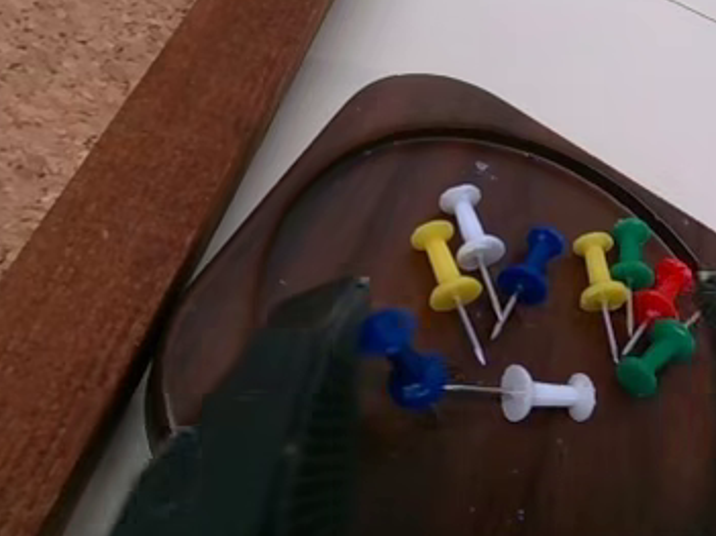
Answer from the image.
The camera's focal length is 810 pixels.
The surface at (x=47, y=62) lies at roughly 4.9 in from the camera.
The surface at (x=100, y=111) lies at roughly 4.8 in from the camera.
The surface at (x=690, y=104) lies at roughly 7.5 in from the camera.
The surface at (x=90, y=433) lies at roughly 3.7 in from the camera.
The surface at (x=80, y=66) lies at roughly 4.9 in from the camera.
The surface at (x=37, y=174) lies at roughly 4.5 in from the camera.
